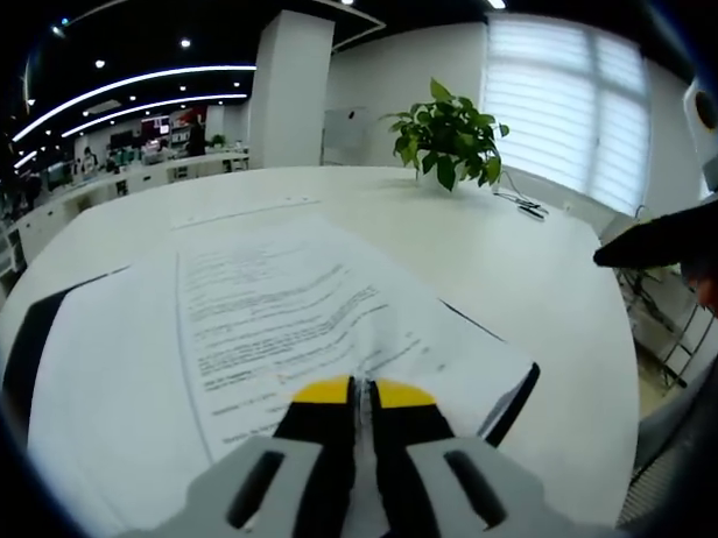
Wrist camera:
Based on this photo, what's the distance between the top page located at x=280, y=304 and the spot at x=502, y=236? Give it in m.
They're about 0.408 meters apart.

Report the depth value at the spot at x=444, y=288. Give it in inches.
It's roughly 9.0 inches from the lens.

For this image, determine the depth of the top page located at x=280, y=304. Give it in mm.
Maybe 170 millimeters.

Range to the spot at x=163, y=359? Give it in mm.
About 108 millimeters from the camera.

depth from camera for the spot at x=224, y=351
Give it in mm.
I'd estimate 125 millimeters.

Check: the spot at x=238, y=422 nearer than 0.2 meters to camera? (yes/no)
Yes.

